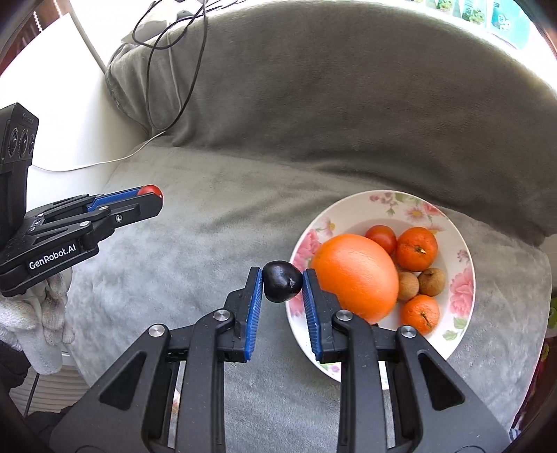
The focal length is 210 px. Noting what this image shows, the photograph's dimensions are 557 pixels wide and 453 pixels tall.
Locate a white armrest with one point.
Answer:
[70,115]

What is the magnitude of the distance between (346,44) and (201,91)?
0.664 feet

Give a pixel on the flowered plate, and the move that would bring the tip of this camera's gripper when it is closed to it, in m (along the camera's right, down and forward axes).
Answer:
[352,209], offset (0.068, -0.046, 0.067)

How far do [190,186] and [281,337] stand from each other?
0.228 meters

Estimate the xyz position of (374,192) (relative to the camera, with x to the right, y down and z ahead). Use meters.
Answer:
(0.092, -0.026, 0.193)

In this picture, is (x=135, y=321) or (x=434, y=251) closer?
(x=434, y=251)

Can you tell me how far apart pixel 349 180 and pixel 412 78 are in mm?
144

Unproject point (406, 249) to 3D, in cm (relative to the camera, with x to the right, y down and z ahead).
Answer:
(11.0, 2.6, 16.3)

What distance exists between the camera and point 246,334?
0.069m

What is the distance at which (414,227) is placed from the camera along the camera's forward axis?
6.70 inches

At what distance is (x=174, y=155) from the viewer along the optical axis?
324mm

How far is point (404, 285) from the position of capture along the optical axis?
0.501ft

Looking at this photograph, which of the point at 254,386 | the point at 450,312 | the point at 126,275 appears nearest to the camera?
the point at 450,312

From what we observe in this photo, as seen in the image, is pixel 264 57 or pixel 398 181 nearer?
pixel 264 57

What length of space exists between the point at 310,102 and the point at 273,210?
126mm

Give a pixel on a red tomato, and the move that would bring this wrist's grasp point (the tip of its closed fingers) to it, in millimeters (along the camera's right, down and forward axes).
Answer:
[382,238], offset (89, -20, 43)

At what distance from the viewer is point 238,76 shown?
20.3 cm

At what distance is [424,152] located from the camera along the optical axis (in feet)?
0.593

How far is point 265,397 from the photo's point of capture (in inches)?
5.91

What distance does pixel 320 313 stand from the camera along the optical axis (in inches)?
3.10
